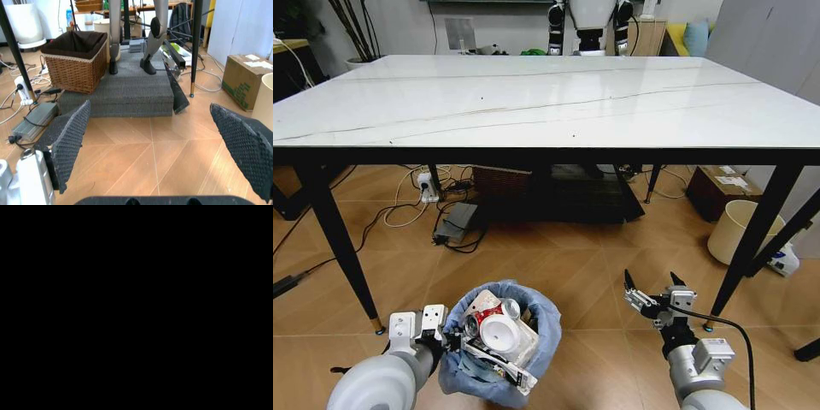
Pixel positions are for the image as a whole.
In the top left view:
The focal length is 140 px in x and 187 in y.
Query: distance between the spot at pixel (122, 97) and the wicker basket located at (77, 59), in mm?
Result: 323 mm.
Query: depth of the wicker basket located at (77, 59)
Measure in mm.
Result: 832 mm.
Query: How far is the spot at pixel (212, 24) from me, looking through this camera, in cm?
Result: 160.9 cm.
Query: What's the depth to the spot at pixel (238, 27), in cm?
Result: 121.7 cm.
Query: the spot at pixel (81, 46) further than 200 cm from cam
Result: Nope.
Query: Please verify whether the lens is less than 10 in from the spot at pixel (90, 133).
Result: Nope.
